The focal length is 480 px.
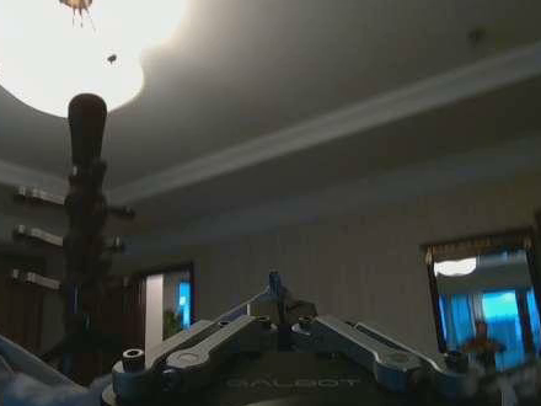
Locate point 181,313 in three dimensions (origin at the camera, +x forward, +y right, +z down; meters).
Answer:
(4.953, -0.924, 1.139)

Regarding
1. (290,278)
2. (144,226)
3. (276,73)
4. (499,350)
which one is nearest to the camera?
(276,73)

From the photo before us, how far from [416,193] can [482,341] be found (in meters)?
1.163

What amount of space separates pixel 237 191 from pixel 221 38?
196.4 cm

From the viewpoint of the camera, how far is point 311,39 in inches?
92.15

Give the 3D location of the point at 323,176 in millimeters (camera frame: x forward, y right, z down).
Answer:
(3890, 426, -212)

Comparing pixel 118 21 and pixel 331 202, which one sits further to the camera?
pixel 331 202

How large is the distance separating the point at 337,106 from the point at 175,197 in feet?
5.890

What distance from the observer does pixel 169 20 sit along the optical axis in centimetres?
212.4

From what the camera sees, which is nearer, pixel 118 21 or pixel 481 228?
pixel 118 21

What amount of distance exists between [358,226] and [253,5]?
2.345 metres

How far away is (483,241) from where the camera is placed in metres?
3.394

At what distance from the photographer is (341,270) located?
4.018 meters

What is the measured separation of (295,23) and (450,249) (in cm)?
211.0

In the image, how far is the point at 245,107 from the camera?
9.768 ft

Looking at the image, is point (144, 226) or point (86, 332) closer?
point (86, 332)

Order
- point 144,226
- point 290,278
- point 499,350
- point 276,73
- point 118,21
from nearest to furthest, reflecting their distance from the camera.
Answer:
point 118,21 < point 276,73 < point 499,350 < point 290,278 < point 144,226

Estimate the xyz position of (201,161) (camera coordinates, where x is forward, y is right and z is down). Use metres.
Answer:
(3.749, -0.545, -0.322)

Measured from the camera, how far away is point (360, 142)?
3.258 meters

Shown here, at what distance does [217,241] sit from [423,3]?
10.700 feet

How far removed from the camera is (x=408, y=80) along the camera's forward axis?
2784 millimetres

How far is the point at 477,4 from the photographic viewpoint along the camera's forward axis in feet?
7.125

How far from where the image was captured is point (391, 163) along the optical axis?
366.3 cm
